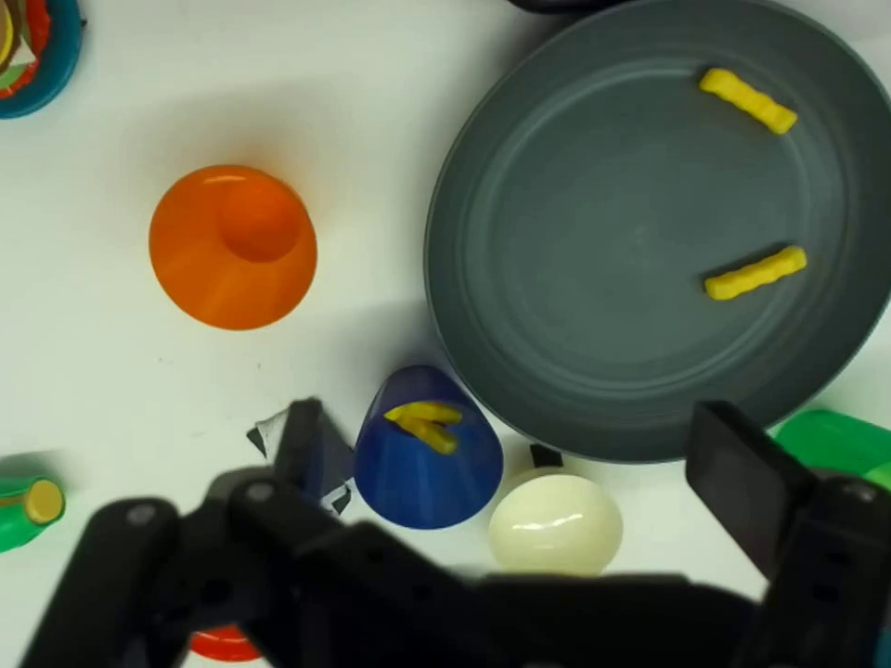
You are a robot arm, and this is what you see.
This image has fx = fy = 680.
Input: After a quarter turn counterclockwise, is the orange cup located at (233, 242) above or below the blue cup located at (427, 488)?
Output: below
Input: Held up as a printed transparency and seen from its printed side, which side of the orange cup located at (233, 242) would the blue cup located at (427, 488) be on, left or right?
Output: right
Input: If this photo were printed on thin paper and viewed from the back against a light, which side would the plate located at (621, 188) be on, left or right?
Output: left
